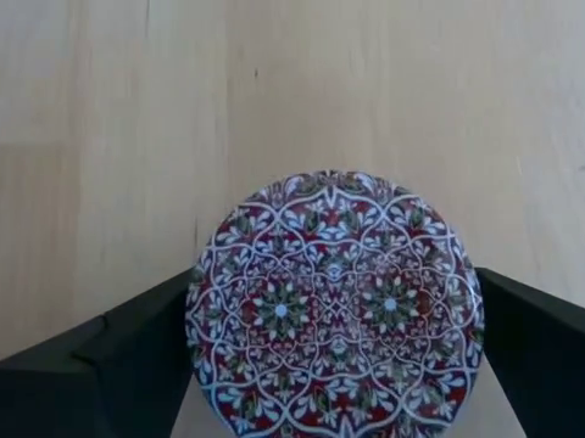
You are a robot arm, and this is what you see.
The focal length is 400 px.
Has the round patterned holder at column 334, row 303 got more than 0.042 metres of space between it and the camera?
yep

Please determine how far apart the round patterned holder at column 334, row 303 and pixel column 50, row 200 are. In m, please. Number only.
0.099

From the camera, how far is pixel column 351, row 108, in m? Number only.
0.133

